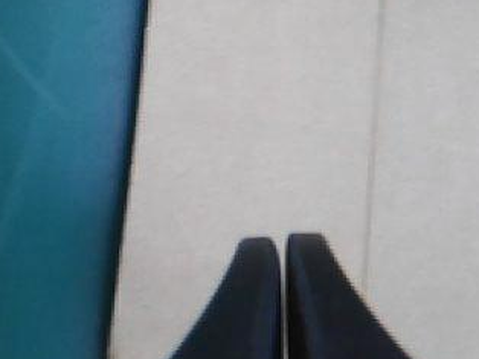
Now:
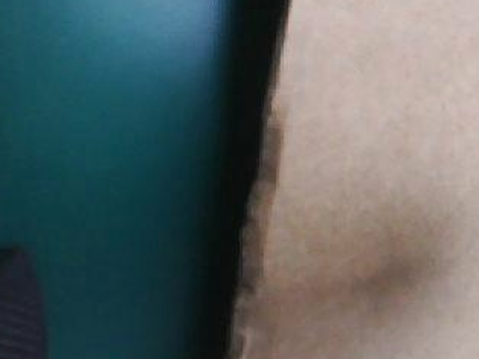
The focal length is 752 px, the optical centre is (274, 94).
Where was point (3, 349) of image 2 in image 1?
on the gripper
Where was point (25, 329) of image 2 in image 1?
on the gripper
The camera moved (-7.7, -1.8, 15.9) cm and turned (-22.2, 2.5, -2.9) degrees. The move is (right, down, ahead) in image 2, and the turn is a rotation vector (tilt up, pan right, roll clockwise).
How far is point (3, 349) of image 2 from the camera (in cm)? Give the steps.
In image 1: it moves with the camera, so can't triangulate
Estimated depth ≈ 10.4 cm
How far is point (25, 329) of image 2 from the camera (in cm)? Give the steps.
In image 1: it moves with the camera, so can't triangulate
Estimated depth ≈ 11.1 cm
